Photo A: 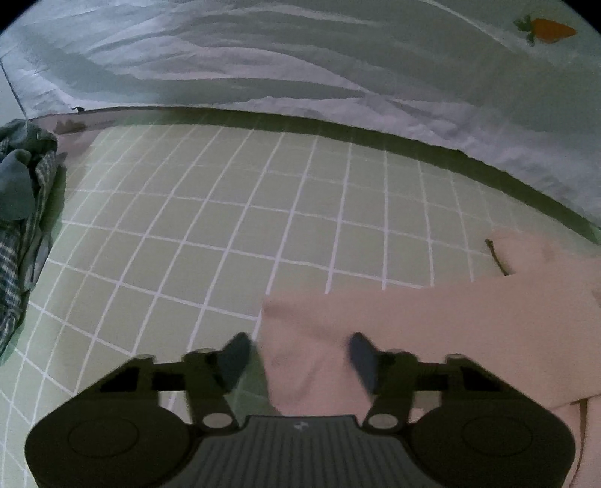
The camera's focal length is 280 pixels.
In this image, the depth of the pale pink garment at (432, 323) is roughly 0.184 metres.
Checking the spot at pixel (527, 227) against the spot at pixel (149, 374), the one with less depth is the spot at pixel (149, 374).
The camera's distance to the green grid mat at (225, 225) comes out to 0.222 metres.
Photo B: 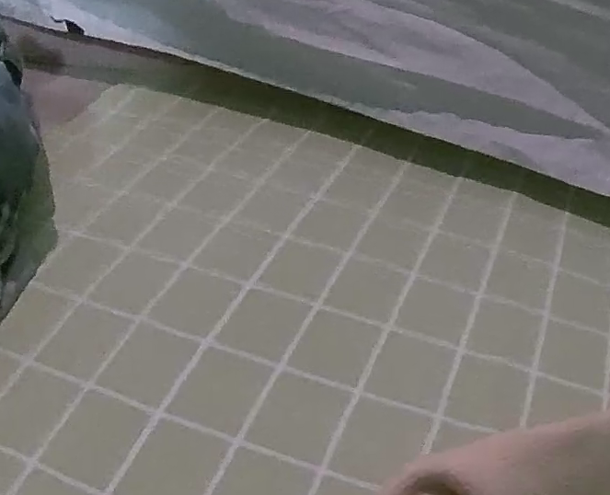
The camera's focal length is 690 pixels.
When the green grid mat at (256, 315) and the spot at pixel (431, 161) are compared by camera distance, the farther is the spot at pixel (431, 161).
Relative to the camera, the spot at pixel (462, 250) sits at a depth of 0.400 metres.
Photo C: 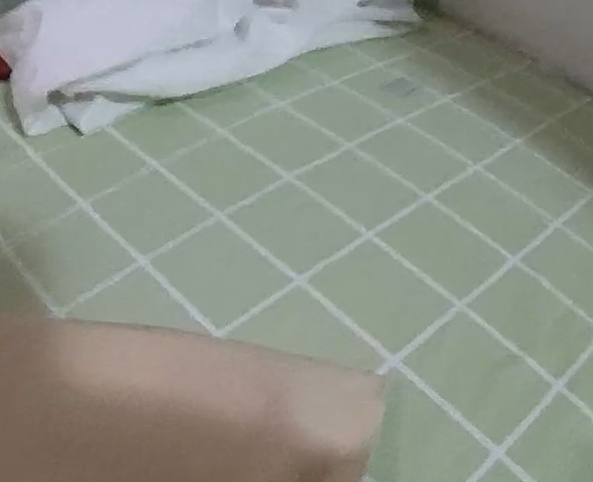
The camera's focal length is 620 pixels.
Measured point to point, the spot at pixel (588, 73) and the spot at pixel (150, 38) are 0.249 metres apart.
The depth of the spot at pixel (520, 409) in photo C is 0.193 metres.
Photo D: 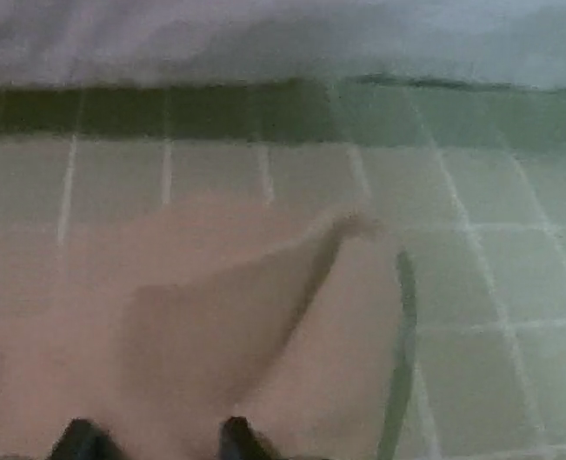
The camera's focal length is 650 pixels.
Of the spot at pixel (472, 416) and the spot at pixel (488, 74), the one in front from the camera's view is the spot at pixel (472, 416).
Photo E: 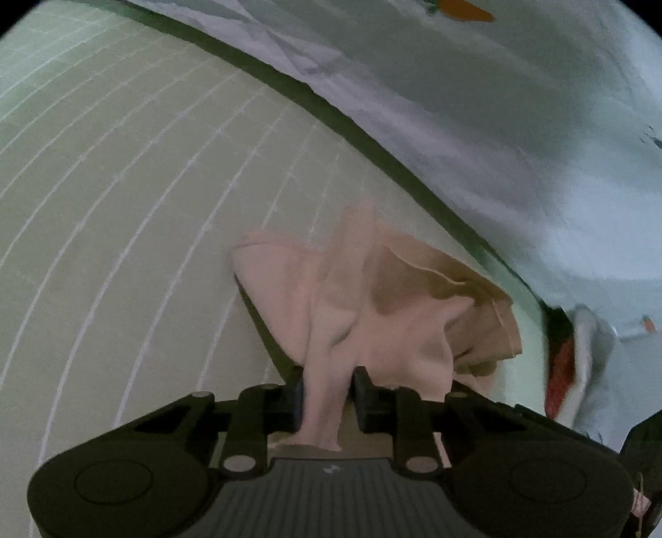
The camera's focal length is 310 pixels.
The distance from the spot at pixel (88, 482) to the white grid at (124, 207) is 0.165 metres.
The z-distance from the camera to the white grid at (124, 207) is 0.155 metres.
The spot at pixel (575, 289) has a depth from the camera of 0.397 metres.
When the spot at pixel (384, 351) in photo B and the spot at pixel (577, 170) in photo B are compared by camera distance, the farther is the spot at pixel (577, 170) in photo B.
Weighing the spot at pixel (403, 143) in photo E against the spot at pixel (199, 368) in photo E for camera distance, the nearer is the spot at pixel (199, 368) in photo E.
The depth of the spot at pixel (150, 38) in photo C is 0.284 metres.
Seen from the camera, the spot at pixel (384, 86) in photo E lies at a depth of 0.287 metres.
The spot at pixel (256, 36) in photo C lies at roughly 0.315 metres from the camera.
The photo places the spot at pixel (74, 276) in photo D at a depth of 0.181 metres.
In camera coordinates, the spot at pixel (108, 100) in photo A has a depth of 0.267 metres.
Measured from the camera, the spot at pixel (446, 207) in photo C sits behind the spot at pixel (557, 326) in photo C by 0.044 metres.
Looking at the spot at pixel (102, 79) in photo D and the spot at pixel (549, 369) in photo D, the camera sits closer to the spot at pixel (549, 369) in photo D.
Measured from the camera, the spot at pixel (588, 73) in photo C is 0.338 metres away.
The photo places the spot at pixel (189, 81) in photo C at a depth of 0.301 metres.
